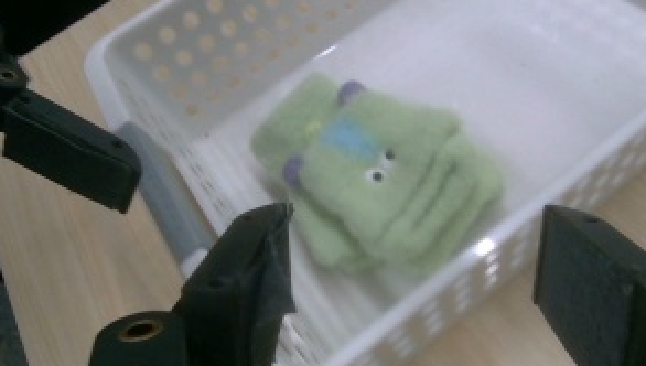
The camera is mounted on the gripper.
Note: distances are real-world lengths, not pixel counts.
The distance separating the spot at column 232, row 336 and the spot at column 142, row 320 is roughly 1.3 centimeters.
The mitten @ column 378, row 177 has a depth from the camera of 21.3 centimeters.
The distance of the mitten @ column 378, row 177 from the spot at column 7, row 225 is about 25.6 centimeters.
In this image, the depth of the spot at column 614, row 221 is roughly 20.9 centimeters.
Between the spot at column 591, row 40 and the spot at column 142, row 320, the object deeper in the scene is the spot at column 591, row 40.
